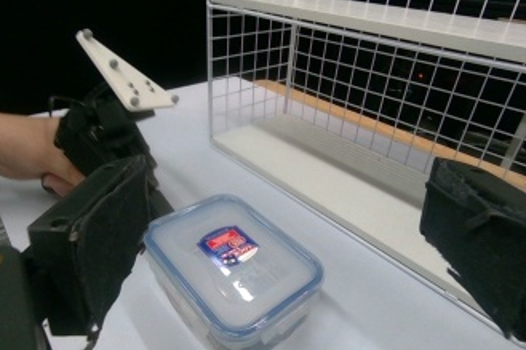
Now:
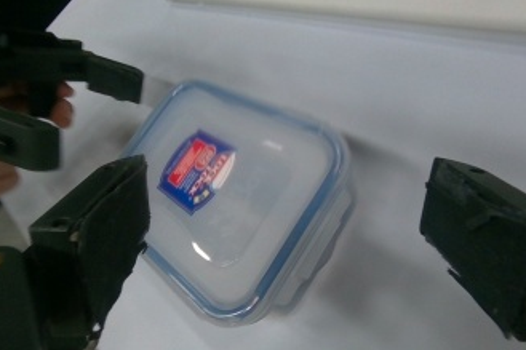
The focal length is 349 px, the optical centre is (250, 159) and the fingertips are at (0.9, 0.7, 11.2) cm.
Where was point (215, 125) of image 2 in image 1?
[247, 228]
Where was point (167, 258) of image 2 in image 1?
[192, 284]
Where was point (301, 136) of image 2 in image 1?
[300, 257]
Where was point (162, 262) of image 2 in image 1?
[187, 286]
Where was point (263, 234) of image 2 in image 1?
[265, 295]
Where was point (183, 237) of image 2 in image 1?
[207, 277]
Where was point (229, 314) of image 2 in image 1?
[230, 332]
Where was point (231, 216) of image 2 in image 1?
[246, 279]
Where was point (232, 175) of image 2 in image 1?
[253, 258]
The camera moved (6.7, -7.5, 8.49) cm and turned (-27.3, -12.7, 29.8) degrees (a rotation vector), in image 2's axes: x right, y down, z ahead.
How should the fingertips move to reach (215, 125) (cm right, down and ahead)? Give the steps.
In image 1: (247, 228)
Lens distortion: small
Corrected for the turn = (247, 228) rotated by (27.3, 12.7, -29.8) degrees = (316, 35)
Parallax in x = 316 - 215 = 101 px
Pixels from centre = 316 - 250 = 66 px
Depth = (focal length * move right - pixels from centre * move ahead) / parallax = (349 * 6.7 - 66 * 8.49) / 101 = (2338.3 - 560.34) / 101 = 1777.96 / 101 = 17.6 cm
Right of the camera = (x - centre x) * depth / focal length = (215 - 250) * 17.6 / 349 = -1.8 cm
Down from the camera = (y - centre y) * depth / focal length = (125 - 159) * 17.6 / 349 = -1.7 cm
Offset = (right, down, depth) - fingertips = (-1.8, -1.7, 17.6) - (0.9, 0.7, 11.2) = (-2.7, -2.4, 6.4) cm
Between the fingers? no
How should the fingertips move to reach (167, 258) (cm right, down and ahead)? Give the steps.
In image 1: (192, 284)
Lens distortion: small
Corrected for the turn = (192, 284) rotated by (27.3, 12.7, -29.8) degrees = (293, 111)
Parallax in y = 111 - 258 = -147 px
Pixels from centre = 111 - 159 = -48 px
Depth = (focal length * move down - pixels from centre * move ahead) / parallax = (349 * (-7.5) - (-48) * 8.49) / (-147) = (-2617.5 - (-407.52)) / (-147) = -2209.98 / (-147) = 15.0 cm
Right of the camera = (x - centre x) * depth / focal length = (167 - 250) * 15.0 / 349 = -3.6 cm
Down from the camera = (y - centre y) * depth / focal length = (258 - 159) * 15.0 / 349 = 4.3 cm
Offset = (right, down, depth) - fingertips = (-3.6, 4.3, 15.0) - (0.9, 0.7, 11.2) = (-4.5, 3.6, 3.8) cm
Between the fingers? no
